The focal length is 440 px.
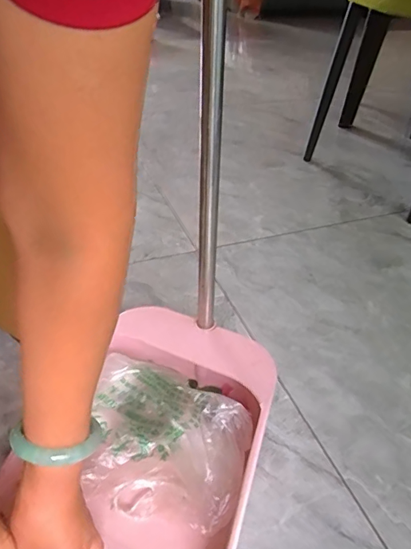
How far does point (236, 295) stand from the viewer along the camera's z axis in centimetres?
73.5

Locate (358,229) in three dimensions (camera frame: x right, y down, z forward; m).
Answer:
(0.325, -0.096, 0.932)

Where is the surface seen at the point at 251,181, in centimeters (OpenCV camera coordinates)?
(11.5, -23.4, 110.1)

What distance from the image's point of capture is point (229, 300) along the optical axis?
2.361 ft

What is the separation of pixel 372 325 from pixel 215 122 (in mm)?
471

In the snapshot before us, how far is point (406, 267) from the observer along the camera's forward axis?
2.717ft

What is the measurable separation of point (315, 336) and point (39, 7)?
23.30 inches

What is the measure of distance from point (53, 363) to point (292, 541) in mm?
324

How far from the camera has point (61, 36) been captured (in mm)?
168

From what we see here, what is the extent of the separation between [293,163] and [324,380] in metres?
0.77

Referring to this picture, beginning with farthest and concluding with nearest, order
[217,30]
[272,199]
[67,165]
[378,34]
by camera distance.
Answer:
[378,34], [272,199], [217,30], [67,165]

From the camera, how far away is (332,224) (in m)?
0.95

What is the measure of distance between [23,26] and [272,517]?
0.47 meters

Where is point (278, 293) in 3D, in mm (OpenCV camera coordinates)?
(124, 32, 744)

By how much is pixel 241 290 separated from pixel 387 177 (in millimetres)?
696

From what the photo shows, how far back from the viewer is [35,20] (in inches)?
6.48

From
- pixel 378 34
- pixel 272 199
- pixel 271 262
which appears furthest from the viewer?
pixel 378 34

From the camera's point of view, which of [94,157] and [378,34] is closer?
[94,157]

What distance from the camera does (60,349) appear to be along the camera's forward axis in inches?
10.66

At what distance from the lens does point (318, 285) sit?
0.77 m

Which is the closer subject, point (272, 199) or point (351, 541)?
point (351, 541)

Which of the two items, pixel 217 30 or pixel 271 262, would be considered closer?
pixel 217 30

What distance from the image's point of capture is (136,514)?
44.4 centimetres
